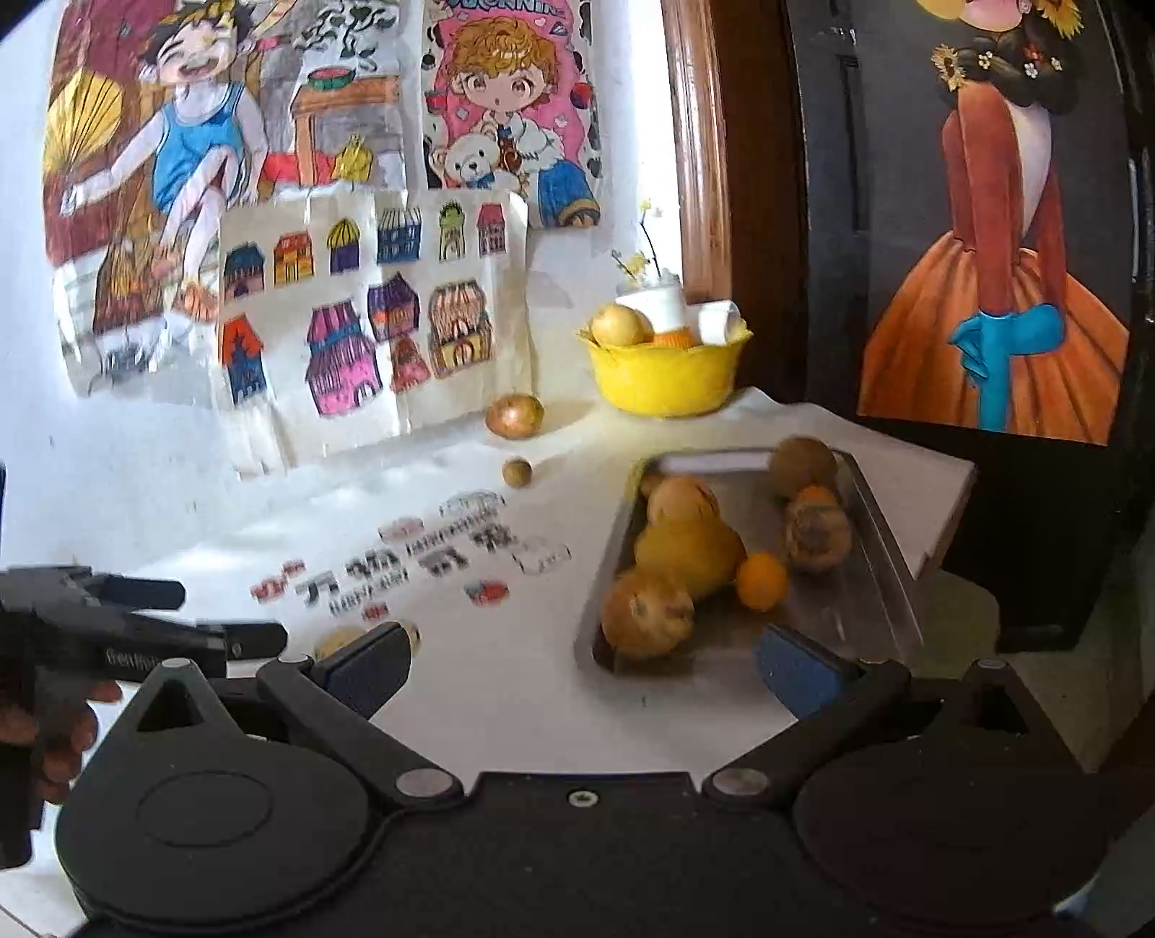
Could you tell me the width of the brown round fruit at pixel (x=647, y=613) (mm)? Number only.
50
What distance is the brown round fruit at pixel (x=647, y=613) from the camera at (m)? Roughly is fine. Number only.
0.28
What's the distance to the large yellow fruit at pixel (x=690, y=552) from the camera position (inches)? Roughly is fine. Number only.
12
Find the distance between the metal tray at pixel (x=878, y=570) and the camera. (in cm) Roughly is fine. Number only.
32
